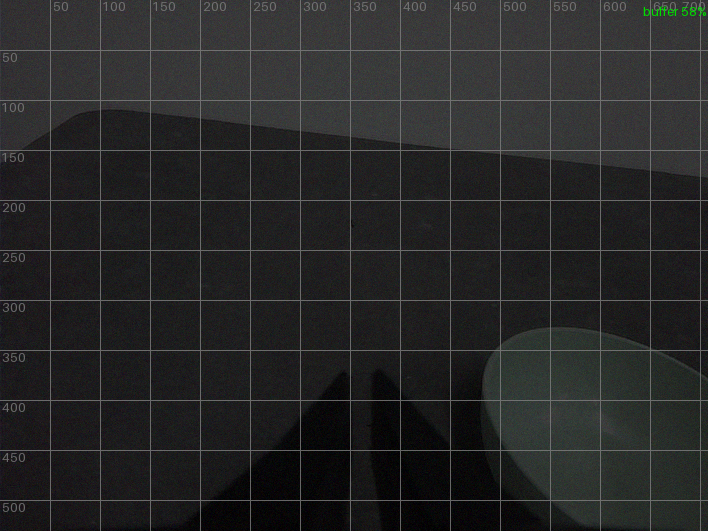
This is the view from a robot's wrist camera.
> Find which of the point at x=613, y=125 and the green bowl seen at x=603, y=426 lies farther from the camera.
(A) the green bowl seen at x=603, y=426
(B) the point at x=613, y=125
(B)
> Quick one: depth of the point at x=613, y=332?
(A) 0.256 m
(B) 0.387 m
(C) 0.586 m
(B)
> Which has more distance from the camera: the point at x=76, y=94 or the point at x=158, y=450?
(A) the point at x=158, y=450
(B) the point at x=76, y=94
(B)
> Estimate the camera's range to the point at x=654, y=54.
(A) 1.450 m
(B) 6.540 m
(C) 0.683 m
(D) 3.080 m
(C)
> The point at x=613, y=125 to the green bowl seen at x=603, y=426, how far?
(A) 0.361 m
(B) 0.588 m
(B)
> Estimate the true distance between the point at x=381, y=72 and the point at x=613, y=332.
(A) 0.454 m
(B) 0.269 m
(A)
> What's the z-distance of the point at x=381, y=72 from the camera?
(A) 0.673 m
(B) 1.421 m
(A)
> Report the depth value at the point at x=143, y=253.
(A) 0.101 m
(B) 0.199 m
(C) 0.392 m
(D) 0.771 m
(C)
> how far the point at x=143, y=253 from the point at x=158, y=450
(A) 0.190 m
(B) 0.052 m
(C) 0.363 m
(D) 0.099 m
(A)
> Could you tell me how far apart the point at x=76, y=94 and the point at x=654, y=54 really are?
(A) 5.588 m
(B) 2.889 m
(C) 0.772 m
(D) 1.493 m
(C)
